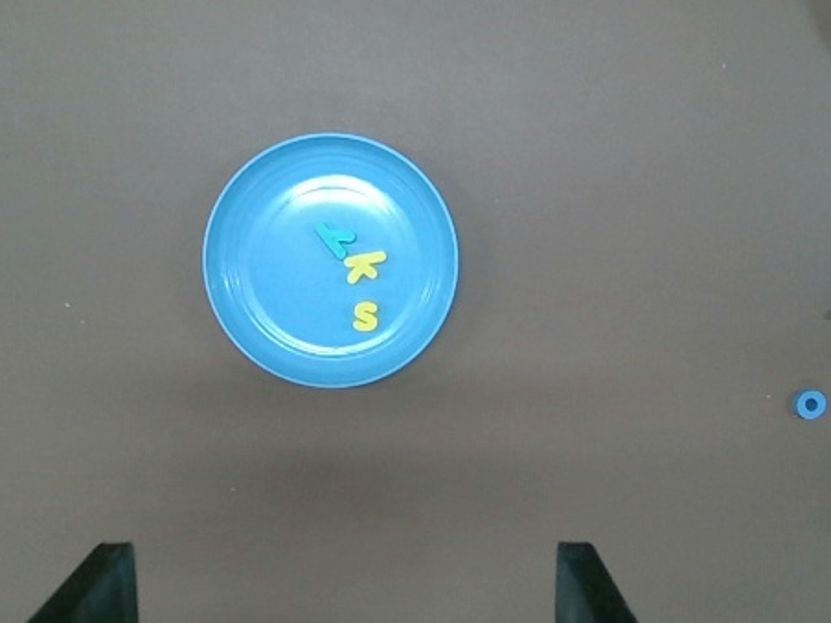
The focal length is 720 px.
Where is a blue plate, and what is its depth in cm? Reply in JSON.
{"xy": [328, 239], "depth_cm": 56.5}
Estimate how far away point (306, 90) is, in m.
0.56
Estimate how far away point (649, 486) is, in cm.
60.4
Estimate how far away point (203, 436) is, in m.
0.59
